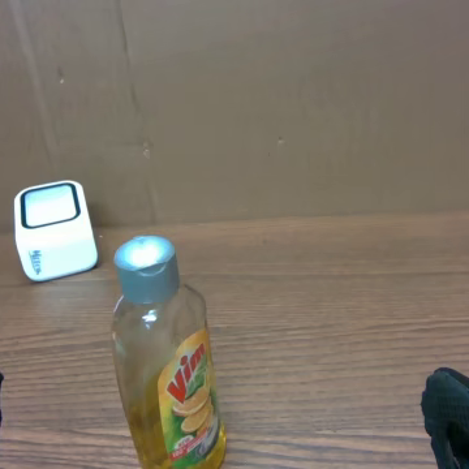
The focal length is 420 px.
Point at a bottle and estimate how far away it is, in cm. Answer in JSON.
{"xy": [158, 330], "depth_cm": 22.2}
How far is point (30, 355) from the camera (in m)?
0.40
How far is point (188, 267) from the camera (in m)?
0.52
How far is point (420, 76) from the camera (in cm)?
52.8
